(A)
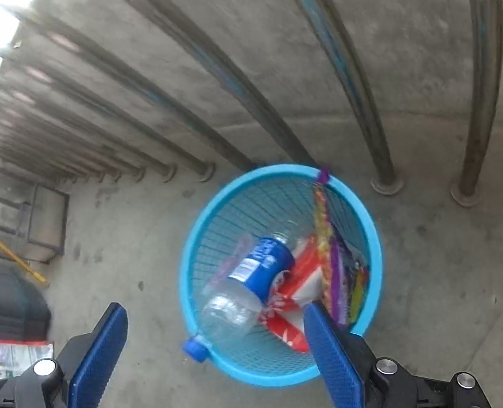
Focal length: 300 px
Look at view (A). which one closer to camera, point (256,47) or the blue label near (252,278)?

The blue label near (252,278), it seems.

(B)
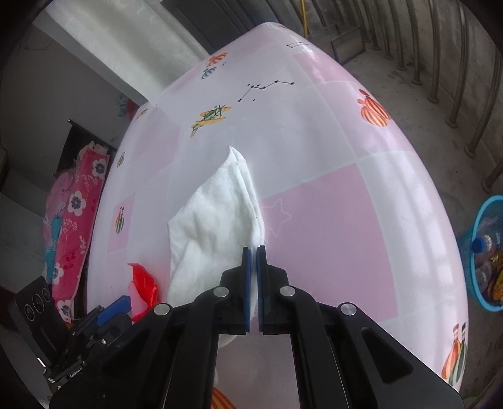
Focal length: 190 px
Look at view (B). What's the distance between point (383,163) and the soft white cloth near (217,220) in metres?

I get 0.121 m.

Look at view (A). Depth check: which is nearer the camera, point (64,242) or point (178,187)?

Pretty sure it's point (178,187).

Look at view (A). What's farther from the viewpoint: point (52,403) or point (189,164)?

Point (189,164) sits farther back.

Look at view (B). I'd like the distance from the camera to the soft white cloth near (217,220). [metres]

Its depth is about 0.139 m.

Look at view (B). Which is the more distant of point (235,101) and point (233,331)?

Farther: point (235,101)

